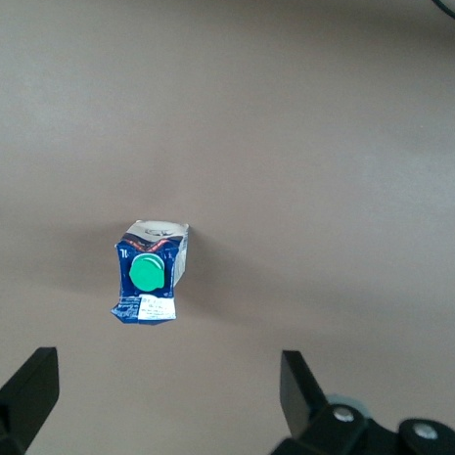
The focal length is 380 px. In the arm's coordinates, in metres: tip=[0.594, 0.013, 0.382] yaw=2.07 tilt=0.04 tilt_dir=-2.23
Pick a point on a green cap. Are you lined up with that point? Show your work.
Green cap: at (147, 273)
Spot straight below the gripper: (192, 242)
Gap right in the image: about -0.035 m
Gap up in the image: about 0.002 m
Image right, in the arm's axes = (cos(yaw), sin(yaw)) = (cos(2.07), sin(2.07)) = (-0.479, 0.878)
Image up, in the arm's axes = (-sin(yaw), cos(yaw)) = (-0.878, -0.479)
Move = gap right * image right + gap up * image up = -0.035 * (-0.479, 0.878) + 0.002 * (-0.878, -0.479) = (0.015, -0.032) m
New position = tip + move = (0.594, 0.013) + (0.015, -0.032) = (0.609, -0.019) m
Length of the move = sqrt(0.015^2 + (-0.032)^2) = 0.035 m
Lined up (within 0.02 m)? 0.035 >= 0.02, so no
